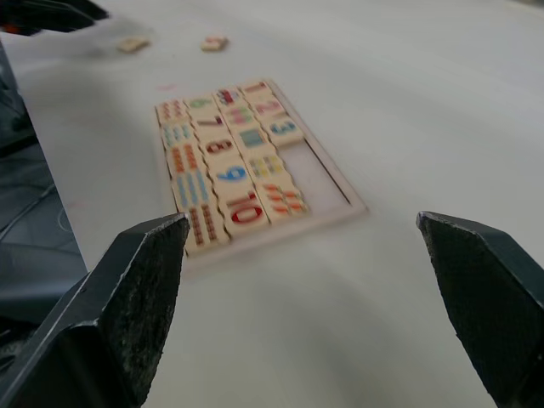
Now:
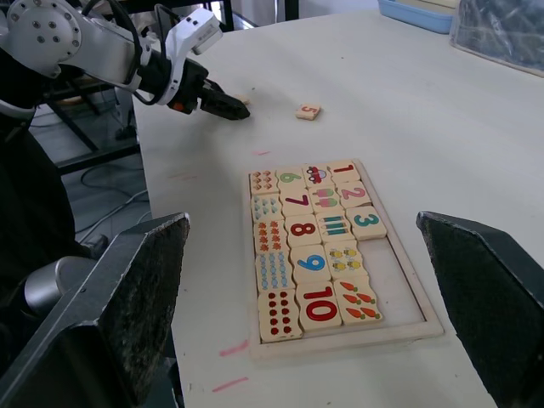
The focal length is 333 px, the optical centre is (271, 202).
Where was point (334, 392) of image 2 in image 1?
[269, 283]
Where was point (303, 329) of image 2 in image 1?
[229, 234]
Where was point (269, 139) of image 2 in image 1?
[174, 73]
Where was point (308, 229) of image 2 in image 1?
[224, 145]
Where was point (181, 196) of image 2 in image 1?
[81, 140]
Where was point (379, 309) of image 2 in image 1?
[305, 203]
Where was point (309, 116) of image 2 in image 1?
[215, 46]
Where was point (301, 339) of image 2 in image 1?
[229, 244]
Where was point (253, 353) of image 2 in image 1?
hidden
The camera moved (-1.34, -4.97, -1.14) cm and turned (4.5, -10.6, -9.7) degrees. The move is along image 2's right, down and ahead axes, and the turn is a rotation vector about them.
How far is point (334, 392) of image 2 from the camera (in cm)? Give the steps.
Same point in image 1: (269, 283)
Lens distortion: small
With the camera's turn undone = (269, 283) rotated by (-4.5, 10.6, 9.7) degrees = (315, 316)
Parallax in y = 316 - 392 = -76 px
Pixels from centre = 316 - 202 = 114 px
Depth = (focal length * move down - pixels from centre * move ahead) / parallax = (333 * (-4.97) - 114 * (-1.14)) / (-76) = (-1655.01 - (-129.96)) / (-76) = -1525.05 / (-76) = 20.1 cm
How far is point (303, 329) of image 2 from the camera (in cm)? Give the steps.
Same point in image 1: (229, 234)
Lens distortion: small
With the camera's turn undone = (229, 234) rotated by (-4.5, 10.6, 9.7) degrees = (283, 258)
Parallax in y = 258 - 329 = -71 px
Pixels from centre = 258 - 202 = 56 px
Depth = (focal length * move down - pixels from centre * move ahead) / parallax = (333 * (-4.97) - 56 * (-1.14)) / (-71) = (-1655.01 - (-63.84)) / (-71) = -1591.17 / (-71) = 22.4 cm
